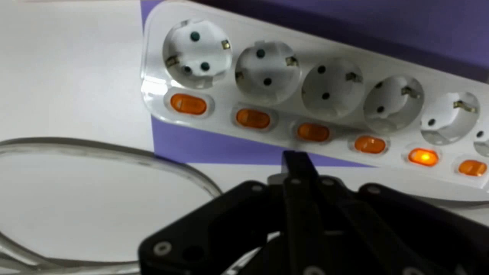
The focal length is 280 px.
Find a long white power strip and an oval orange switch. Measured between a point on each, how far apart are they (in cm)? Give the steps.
Long white power strip: at (255, 81), depth ≈ 18.4 cm
Oval orange switch: at (187, 104), depth ≈ 17.2 cm
Difference across the image ≈ 4.5 cm
Depth difference = 18.4 − 17.2 = 1.2 cm
Straight-line distance = √(difference across the image² + depth difference²) = √(4.5² + 1.2²) = 4.7 cm
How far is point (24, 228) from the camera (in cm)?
25.5
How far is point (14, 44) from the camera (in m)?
0.191
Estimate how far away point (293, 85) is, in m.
0.174
